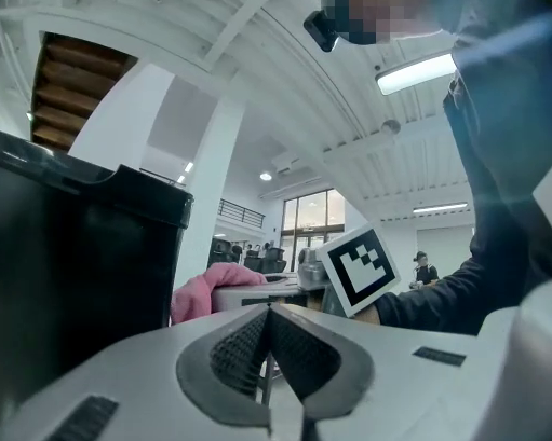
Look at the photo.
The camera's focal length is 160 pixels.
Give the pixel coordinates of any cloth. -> x=207, y=288
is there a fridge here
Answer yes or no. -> No.
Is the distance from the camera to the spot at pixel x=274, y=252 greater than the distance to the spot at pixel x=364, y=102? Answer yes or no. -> Yes.
